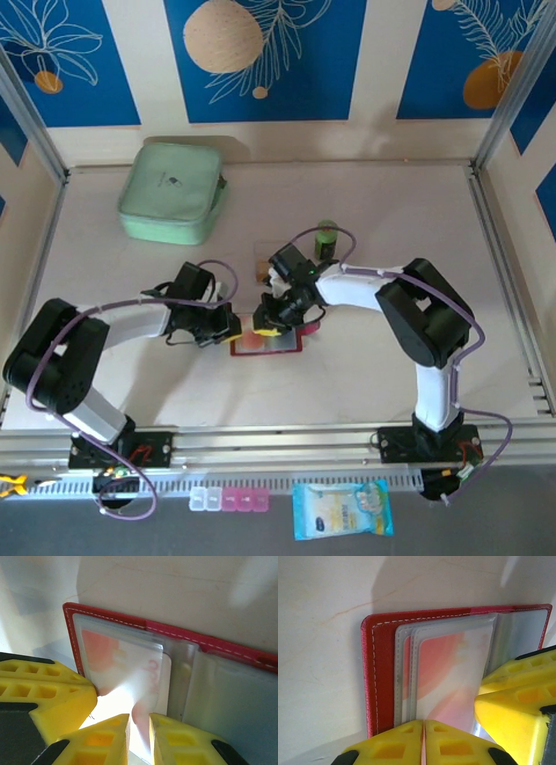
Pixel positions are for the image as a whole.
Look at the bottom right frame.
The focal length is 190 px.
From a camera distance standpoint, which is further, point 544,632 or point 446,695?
point 544,632

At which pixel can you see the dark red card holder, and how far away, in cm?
(368,678), 7.2 cm

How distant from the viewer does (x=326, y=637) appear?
0.205 feet

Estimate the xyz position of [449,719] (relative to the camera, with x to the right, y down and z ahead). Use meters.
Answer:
(0.019, 0.035, 0.115)

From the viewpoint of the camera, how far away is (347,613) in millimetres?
64

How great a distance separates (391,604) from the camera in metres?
0.073

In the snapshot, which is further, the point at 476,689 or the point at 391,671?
the point at 476,689

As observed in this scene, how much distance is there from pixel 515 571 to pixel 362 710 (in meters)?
0.118

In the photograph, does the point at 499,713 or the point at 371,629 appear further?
the point at 499,713

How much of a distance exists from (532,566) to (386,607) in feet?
0.370

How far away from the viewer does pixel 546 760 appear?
0.079 metres

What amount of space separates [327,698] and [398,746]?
0.103ft

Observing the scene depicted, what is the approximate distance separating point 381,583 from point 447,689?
0.061 metres

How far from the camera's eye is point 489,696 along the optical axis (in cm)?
10.2

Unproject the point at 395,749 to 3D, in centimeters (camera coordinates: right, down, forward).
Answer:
(-0.8, 3.4, 7.3)

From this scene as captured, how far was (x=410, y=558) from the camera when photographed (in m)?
0.071

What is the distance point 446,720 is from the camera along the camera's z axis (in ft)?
0.370

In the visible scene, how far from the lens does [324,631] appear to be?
6.2cm
